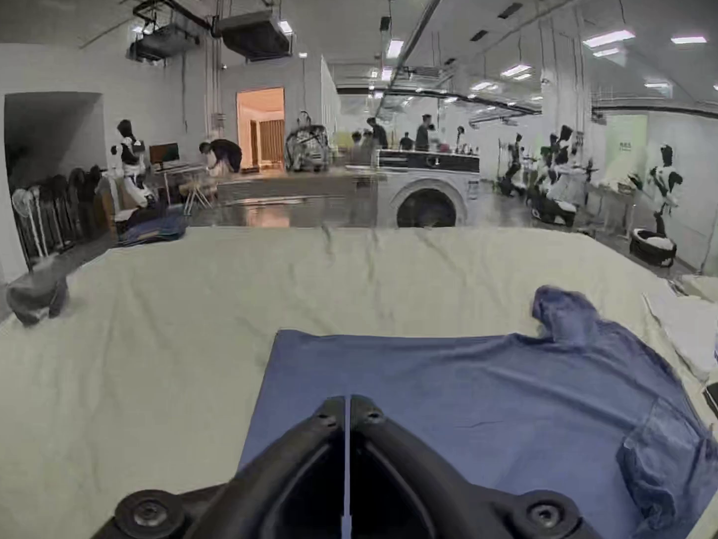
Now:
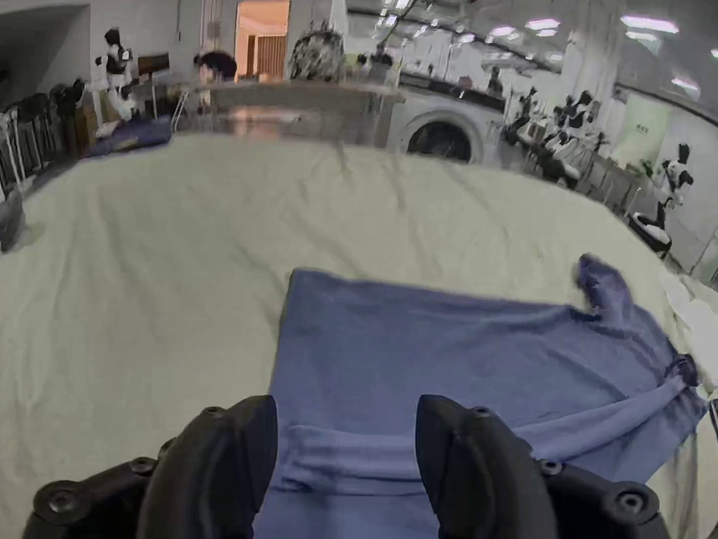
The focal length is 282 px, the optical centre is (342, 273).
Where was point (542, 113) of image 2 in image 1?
[532, 157]
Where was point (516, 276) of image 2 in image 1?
[469, 317]
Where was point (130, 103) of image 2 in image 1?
[145, 191]
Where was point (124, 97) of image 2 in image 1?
[139, 186]
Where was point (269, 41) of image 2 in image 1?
[269, 125]
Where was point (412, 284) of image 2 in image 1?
[370, 334]
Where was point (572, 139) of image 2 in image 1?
[562, 176]
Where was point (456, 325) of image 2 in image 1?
[403, 361]
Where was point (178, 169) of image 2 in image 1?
[193, 257]
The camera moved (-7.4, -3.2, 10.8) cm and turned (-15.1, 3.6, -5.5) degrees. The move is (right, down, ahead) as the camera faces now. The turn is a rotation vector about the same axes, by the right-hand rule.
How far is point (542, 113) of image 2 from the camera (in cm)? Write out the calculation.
Same point in image 1: (532, 157)
Lens distortion: too large to triangulate
Estimated depth ~ 464.6 cm
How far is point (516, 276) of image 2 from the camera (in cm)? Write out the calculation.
Same point in image 1: (469, 317)
Lens distortion: too large to triangulate
Estimated depth ~ 38.3 cm
